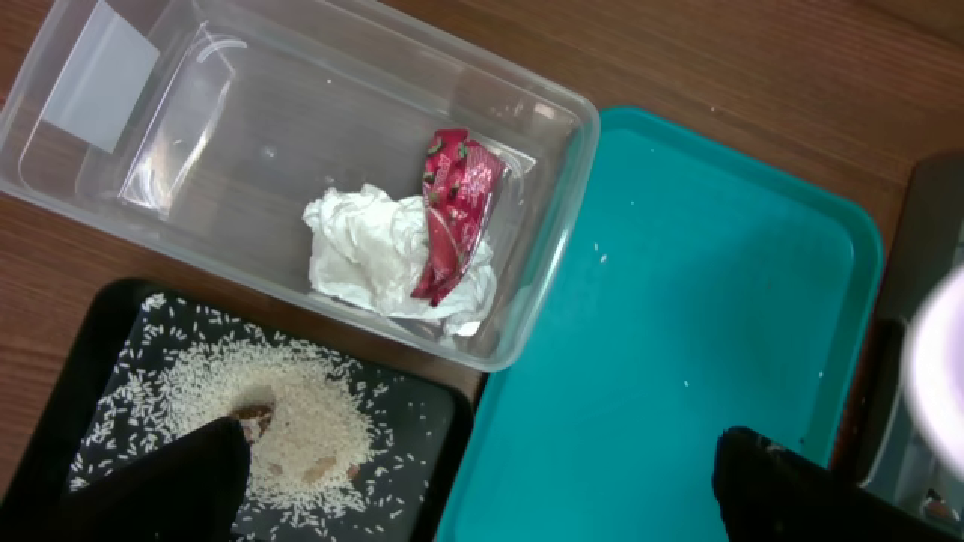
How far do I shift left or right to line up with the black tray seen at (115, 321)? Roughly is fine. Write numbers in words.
twenty-seven centimetres to the left

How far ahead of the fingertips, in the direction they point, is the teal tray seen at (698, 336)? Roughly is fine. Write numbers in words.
twenty-eight centimetres

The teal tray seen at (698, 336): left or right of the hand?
right

